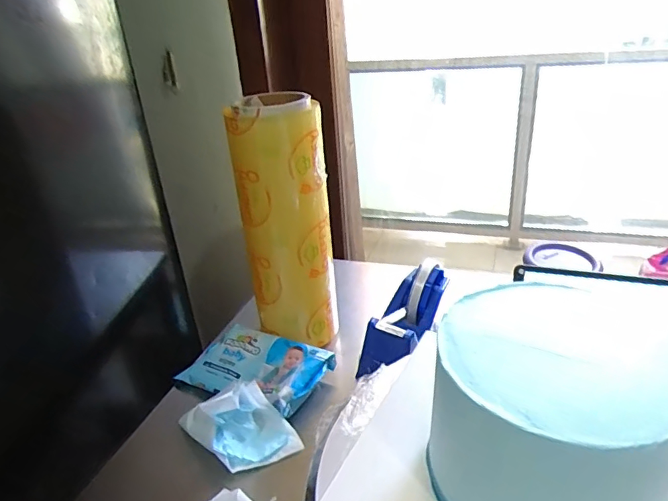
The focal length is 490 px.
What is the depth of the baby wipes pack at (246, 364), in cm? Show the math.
Edge pixels: (174, 378), (336, 362)
Actual size ≈ 19.6 cm
Apparent size = sqrt((336 - 174)^2 + (378 - 362)^2) = 163 px
Depth = focal length * actual size / apparent size = 490 * 19.6 / 163 = 58.9 cm
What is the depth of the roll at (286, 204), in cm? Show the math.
Edge pixels: (270, 92), (293, 340)
Actual size ≈ 30.8 cm
Apparent size = sqrt((293 - 270)^2 + (340 - 92)^2) = 249 px
Depth = focal length * actual size / apparent size = 490 * 30.8 / 249 = 60.6 cm
